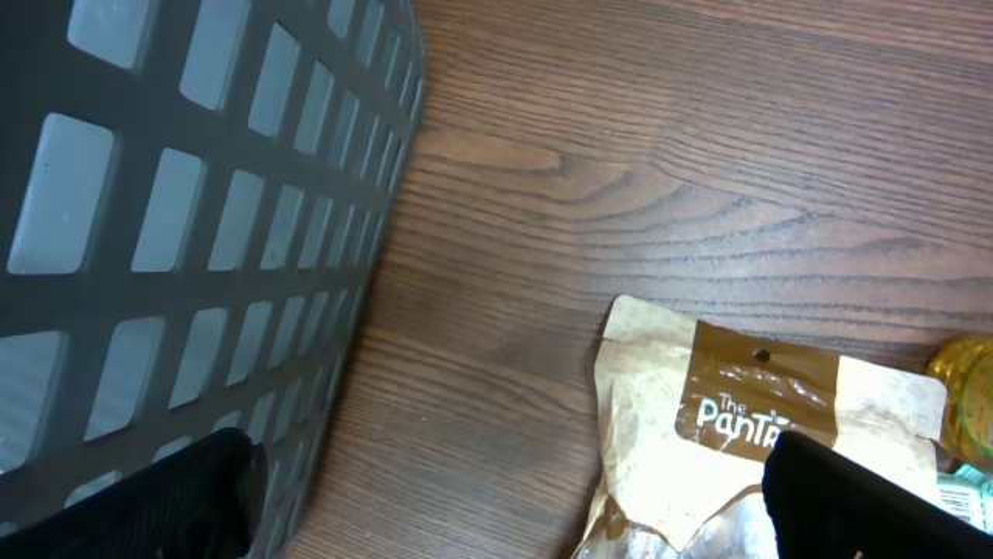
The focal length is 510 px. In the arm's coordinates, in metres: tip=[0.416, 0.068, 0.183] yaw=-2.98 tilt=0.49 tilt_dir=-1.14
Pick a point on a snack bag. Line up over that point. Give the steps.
Snack bag: pixel (745, 406)
Spot straight below the gripper: (543, 348)
Offset right in the picture ≈ 0.096 m
Offset up in the picture ≈ -0.021 m
Picture right, in the arm's axes = (cos(yaw), sin(yaw)) = (cos(-2.98), sin(-2.98)) = (-0.987, -0.161)
Picture up, in the arm's axes = (-sin(yaw), cos(yaw)) = (0.161, -0.987)
Move = offset right × picture right + offset up × picture up = 0.096 × (-0.987, -0.161) + (-0.021) × (0.161, -0.987) = (-0.098, 0.005) m
Goal = tip + move = (0.416, 0.068) + (-0.098, 0.005) = (0.318, 0.073) m
Distance to move = √((-0.098)² + 0.005²) = 0.098 m
Lined up before the move (within 0.02 m)? 0.098 ≥ 0.02, so no
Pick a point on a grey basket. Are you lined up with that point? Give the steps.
Grey basket: pixel (171, 233)
Spot straight below the gripper: (543, 348)
Offset right in the picture ≈ -0.075 m
Offset up in the picture ≈ 0.044 m
Picture right, in the arm's axes = (cos(yaw), sin(yaw)) = (cos(-2.98), sin(-2.98)) = (-0.987, -0.161)
Picture up, in the arm's axes = (-sin(yaw), cos(yaw)) = (0.161, -0.987)
Move = offset right × picture right + offset up × picture up = -0.075 × (-0.987, -0.161) + 0.044 × (0.161, -0.987) = (0.081, -0.031) m
Goal = tip + move = (0.416, 0.068) + (0.081, -0.031) = (0.497, 0.037) m
Distance to move = √(0.081² + (-0.031)²) = 0.087 m
Lined up (within 0.02 m)? 0.087 ≥ 0.02, so no
